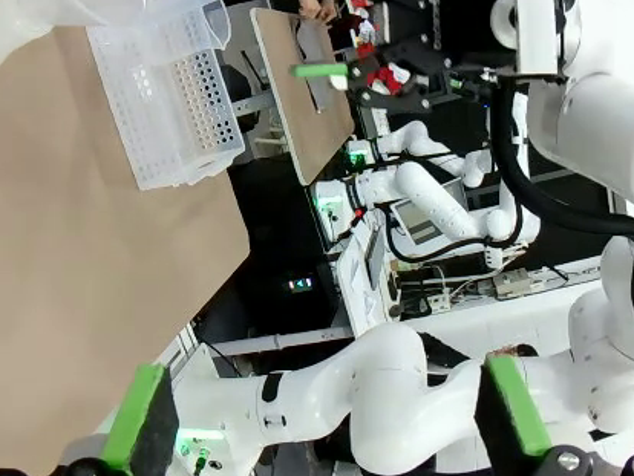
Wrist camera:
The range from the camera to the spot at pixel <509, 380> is 12.7 cm.
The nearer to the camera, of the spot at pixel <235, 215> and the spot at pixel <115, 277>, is the spot at pixel <115, 277>.
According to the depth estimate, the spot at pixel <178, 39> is 75.3 cm from the camera.
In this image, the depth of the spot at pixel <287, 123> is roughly 173.2 cm.
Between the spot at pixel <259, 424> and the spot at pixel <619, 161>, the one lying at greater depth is the spot at pixel <259, 424>.
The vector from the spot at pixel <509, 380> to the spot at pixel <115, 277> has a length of 52.2 cm.
